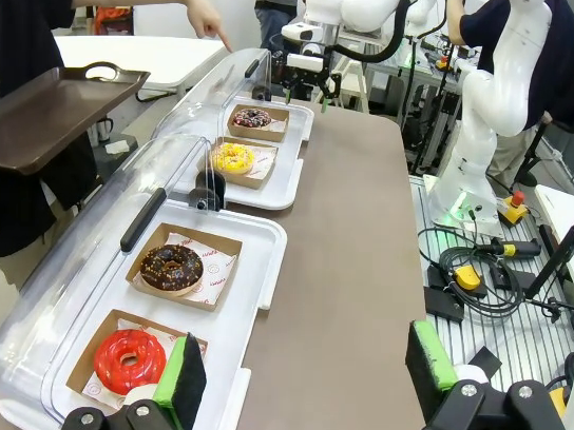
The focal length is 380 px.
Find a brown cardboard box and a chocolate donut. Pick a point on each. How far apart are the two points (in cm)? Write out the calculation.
Brown cardboard box: pixel (230, 247), depth ≈ 60.0 cm
Chocolate donut: pixel (171, 268), depth ≈ 54.1 cm
Difference across the image ≈ 8.6 cm
Depth difference = 60.0 − 54.1 = 5.9 cm
Total distance = √(difference across the image² + depth difference²) = √(8.6² + 5.9²) = 10.4 cm
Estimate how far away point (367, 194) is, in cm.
78.6
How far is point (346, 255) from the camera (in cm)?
64.9
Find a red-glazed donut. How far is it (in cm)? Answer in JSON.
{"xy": [127, 345], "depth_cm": 43.4}
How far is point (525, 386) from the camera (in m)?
0.091
